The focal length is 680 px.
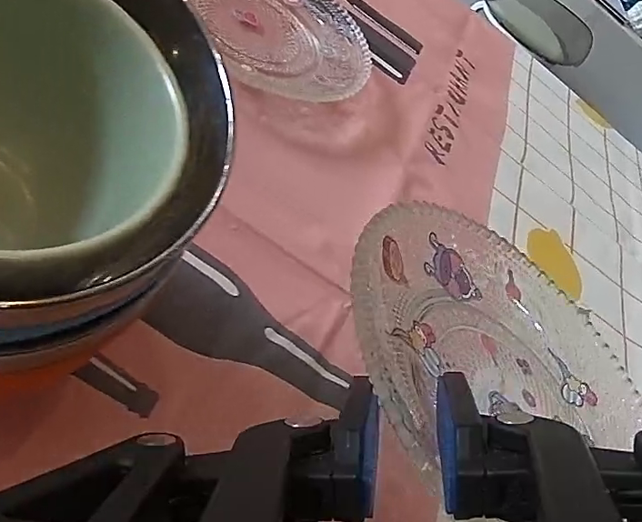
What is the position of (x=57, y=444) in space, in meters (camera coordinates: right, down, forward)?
(-0.078, 0.053, 0.183)

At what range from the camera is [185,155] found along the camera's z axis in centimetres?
14.6

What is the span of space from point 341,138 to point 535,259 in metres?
0.138

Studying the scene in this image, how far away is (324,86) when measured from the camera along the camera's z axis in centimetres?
36.2

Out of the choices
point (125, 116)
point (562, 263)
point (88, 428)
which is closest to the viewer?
point (125, 116)

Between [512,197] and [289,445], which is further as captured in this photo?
[512,197]

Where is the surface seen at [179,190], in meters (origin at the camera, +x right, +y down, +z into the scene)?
(-0.030, -0.014, 0.139)

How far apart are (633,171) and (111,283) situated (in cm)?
58.0

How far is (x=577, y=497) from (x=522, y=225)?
345 millimetres

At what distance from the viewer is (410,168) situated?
1.213ft

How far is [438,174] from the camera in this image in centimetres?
38.4

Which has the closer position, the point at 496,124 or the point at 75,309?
the point at 75,309

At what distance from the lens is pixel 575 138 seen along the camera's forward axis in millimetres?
551

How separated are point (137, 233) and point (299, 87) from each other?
0.242m

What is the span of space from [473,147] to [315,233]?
17.7 cm

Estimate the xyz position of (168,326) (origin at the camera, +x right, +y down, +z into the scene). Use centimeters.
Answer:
(-5.2, 2.3, 22.8)

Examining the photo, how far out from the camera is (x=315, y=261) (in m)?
0.286

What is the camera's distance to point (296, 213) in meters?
0.298

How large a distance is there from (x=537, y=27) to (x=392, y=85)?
1.096 meters

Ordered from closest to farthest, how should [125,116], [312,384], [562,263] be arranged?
[125,116]
[312,384]
[562,263]

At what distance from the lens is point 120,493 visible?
82 mm

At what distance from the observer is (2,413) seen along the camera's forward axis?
0.584 feet

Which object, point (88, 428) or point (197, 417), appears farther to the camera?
point (197, 417)
